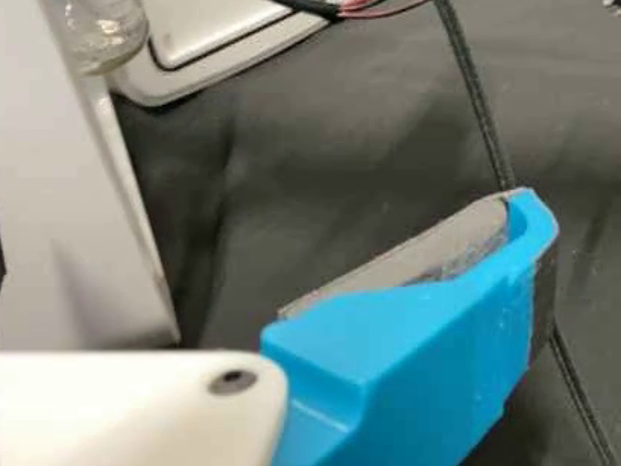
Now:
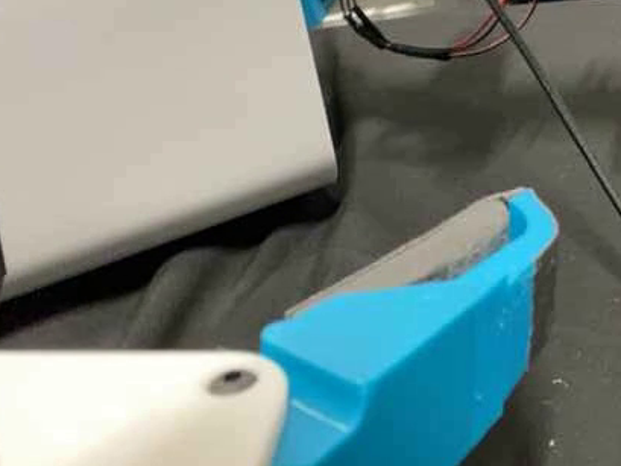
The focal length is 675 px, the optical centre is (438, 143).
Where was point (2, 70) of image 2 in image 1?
out of view
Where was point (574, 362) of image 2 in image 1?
out of view
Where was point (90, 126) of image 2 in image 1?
out of view
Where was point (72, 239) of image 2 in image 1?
out of view
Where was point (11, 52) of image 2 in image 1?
out of view
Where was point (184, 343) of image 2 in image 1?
out of view
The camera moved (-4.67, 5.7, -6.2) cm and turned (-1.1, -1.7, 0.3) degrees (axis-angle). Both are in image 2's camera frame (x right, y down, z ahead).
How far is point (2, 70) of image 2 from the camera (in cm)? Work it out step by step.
Same point in image 1: out of view, so can't triangulate
Depth ~ 25.8 cm
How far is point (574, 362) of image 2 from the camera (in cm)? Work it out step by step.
Same point in image 1: out of view, so can't triangulate
Depth ~ 27.3 cm
